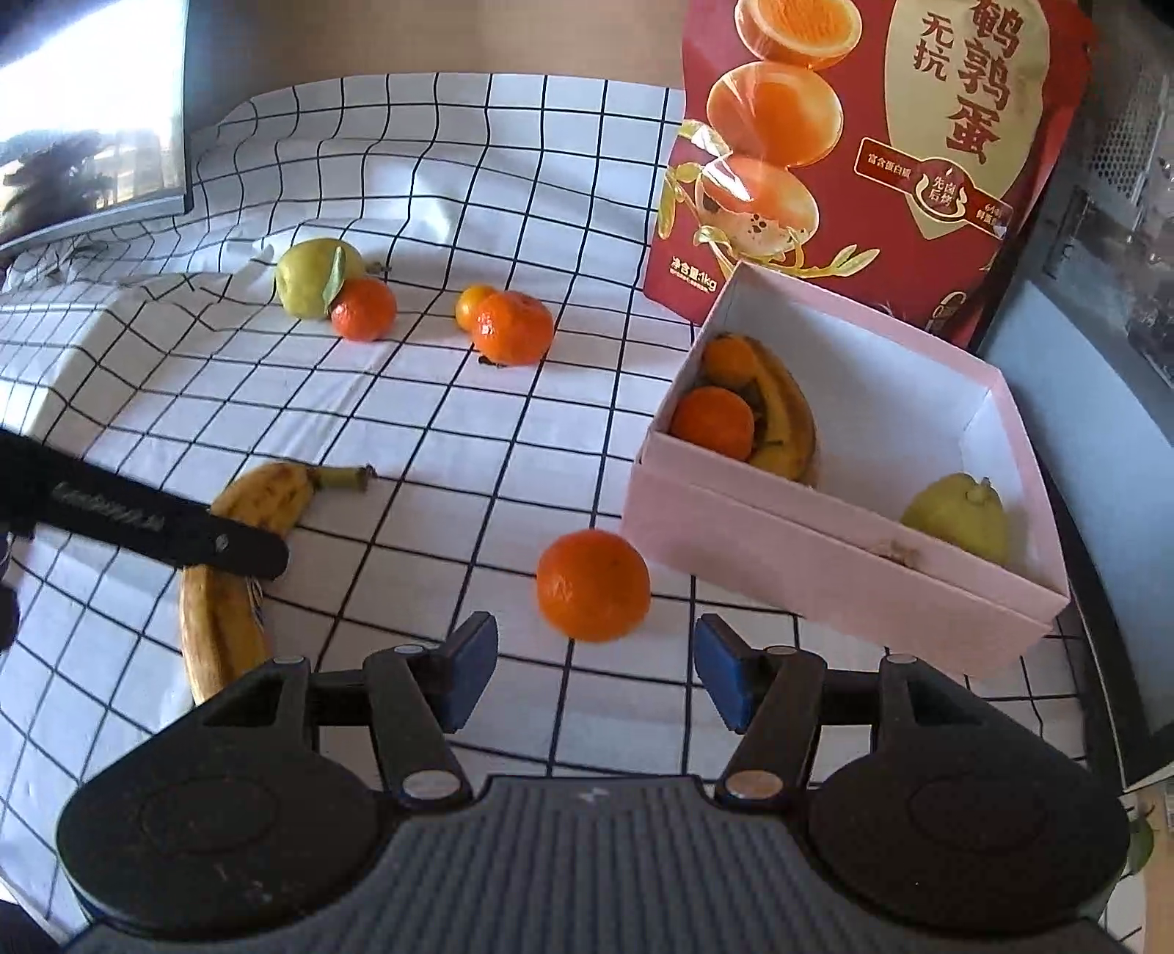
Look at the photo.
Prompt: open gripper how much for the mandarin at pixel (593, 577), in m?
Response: 0.041 m

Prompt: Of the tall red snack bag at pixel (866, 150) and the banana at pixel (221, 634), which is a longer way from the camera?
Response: the tall red snack bag

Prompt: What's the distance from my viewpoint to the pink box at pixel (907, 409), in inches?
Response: 12.9 in

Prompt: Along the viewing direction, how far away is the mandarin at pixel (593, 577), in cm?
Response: 19.0 cm

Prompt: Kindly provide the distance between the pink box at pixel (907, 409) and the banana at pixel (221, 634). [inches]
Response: 15.8 in

